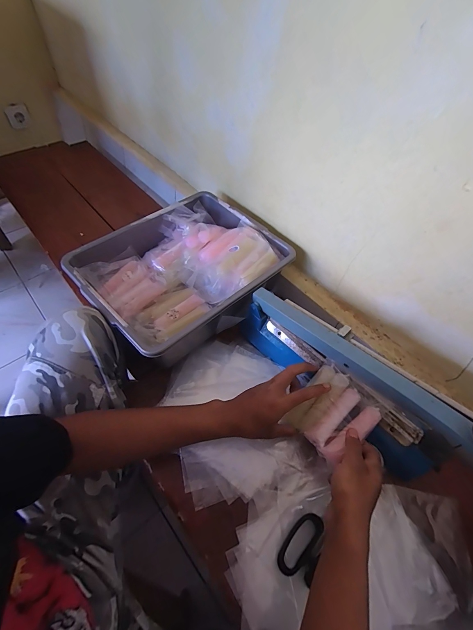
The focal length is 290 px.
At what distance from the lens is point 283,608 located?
1.297ft

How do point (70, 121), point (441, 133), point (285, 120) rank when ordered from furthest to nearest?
point (70, 121) > point (285, 120) > point (441, 133)

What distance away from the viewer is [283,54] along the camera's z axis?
49.3 cm

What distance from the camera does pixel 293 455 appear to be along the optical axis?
501 millimetres

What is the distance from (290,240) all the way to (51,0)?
3.536ft

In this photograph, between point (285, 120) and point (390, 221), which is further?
point (285, 120)

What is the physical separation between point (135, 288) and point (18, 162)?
722 mm

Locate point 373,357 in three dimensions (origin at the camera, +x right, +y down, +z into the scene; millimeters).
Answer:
(209, 65, 448)

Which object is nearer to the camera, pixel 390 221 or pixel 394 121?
pixel 394 121

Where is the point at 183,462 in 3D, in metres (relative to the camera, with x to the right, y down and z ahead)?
(-0.089, 0.247, 0.490)

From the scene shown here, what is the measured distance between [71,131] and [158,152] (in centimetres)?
73.7

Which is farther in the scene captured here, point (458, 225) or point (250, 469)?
point (250, 469)

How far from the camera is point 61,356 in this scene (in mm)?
448

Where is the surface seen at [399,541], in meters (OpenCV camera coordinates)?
(0.235, 0.328, 0.423)

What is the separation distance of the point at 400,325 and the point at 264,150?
17.72 inches

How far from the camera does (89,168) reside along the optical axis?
90.0cm

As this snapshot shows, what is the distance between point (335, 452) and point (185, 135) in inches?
32.92

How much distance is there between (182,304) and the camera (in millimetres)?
623

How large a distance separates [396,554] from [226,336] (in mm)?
438

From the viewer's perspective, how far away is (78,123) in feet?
4.354

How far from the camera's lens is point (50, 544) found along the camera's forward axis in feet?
1.367

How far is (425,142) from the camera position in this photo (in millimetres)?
383

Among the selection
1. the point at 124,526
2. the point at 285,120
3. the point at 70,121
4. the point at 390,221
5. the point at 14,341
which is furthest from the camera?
the point at 70,121
